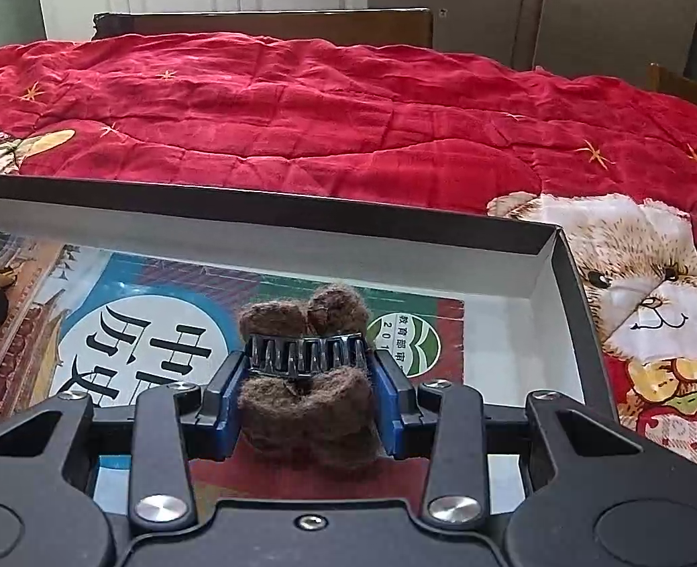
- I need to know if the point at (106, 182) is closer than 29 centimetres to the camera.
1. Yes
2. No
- 1.
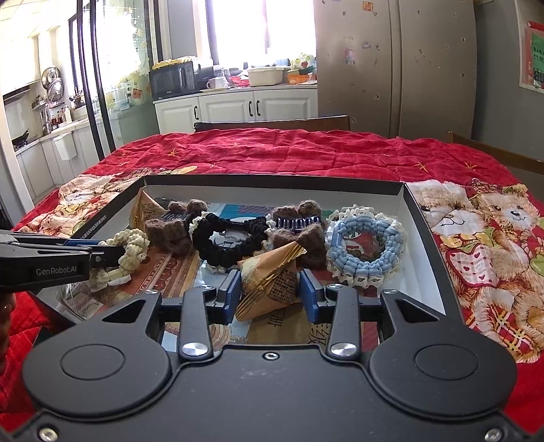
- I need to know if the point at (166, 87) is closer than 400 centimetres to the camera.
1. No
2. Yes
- 2.
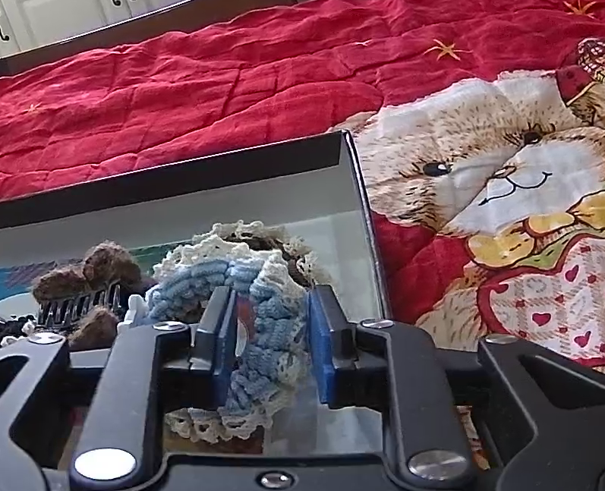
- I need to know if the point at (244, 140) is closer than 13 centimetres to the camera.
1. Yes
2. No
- 2.
